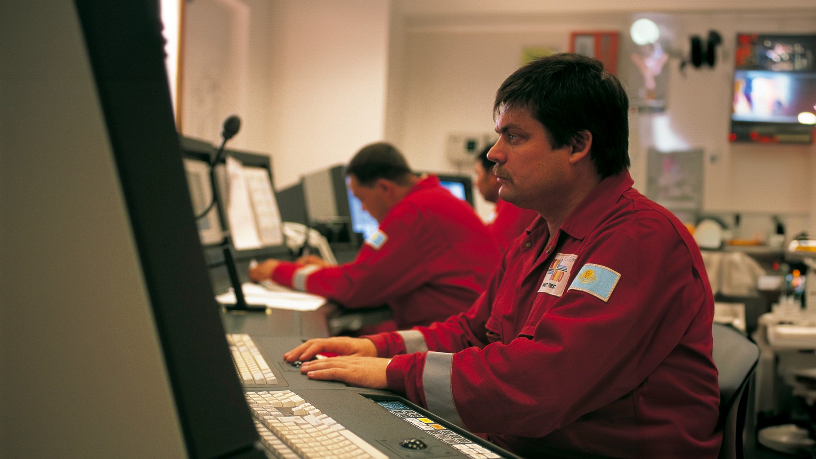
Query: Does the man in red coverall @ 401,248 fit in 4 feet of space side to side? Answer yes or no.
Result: yes
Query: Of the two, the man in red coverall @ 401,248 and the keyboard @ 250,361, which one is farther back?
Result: the man in red coverall
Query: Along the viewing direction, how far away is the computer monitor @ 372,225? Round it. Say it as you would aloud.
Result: twelve feet
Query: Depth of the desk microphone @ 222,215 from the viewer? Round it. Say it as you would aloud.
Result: eight feet
